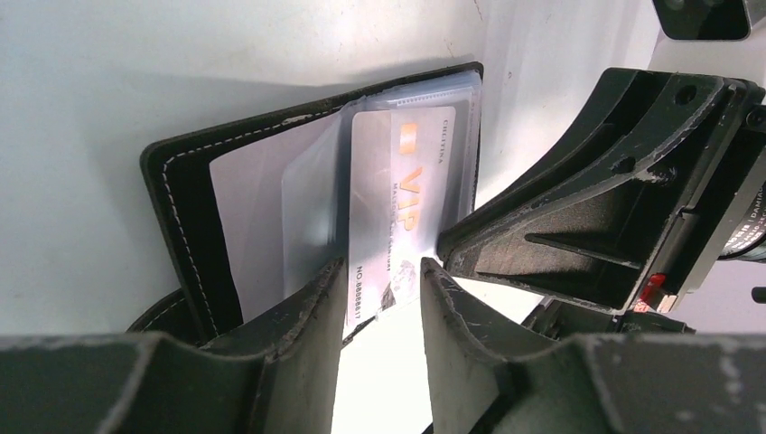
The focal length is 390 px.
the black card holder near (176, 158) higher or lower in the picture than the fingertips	Higher
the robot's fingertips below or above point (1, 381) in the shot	Above
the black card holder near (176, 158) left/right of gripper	Left
